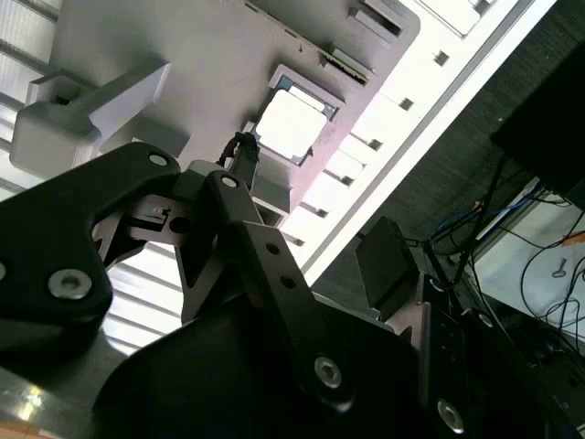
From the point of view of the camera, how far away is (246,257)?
8.6cm

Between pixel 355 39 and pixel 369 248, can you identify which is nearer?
pixel 369 248

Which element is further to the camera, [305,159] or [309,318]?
[305,159]

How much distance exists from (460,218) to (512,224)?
0.540 ft

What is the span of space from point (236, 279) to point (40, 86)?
22.8 cm

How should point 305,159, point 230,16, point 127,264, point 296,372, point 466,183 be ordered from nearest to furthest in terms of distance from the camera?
point 296,372
point 230,16
point 305,159
point 127,264
point 466,183

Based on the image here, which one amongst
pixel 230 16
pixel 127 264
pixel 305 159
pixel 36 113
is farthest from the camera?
pixel 127 264

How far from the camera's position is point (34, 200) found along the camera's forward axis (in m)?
0.074

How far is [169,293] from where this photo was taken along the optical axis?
39.4cm

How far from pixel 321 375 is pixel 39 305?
0.048 metres

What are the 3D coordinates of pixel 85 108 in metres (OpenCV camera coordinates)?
(-0.093, -0.049, 0.162)

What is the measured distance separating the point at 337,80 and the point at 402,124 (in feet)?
0.224

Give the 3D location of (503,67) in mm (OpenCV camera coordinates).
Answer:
(624, -440, 1054)

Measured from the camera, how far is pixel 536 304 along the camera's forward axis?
142.9 centimetres

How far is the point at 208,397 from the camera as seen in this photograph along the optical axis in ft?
0.196

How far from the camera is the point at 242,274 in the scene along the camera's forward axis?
8.6 cm

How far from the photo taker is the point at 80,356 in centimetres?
6.2

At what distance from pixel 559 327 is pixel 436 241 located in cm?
78.6

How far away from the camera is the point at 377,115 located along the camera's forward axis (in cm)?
28.9

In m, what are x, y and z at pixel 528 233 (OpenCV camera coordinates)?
(0.811, 0.058, 1.225)

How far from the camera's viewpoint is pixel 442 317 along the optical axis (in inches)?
3.92

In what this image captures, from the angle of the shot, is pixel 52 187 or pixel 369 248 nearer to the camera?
pixel 52 187

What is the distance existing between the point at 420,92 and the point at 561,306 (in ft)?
5.215
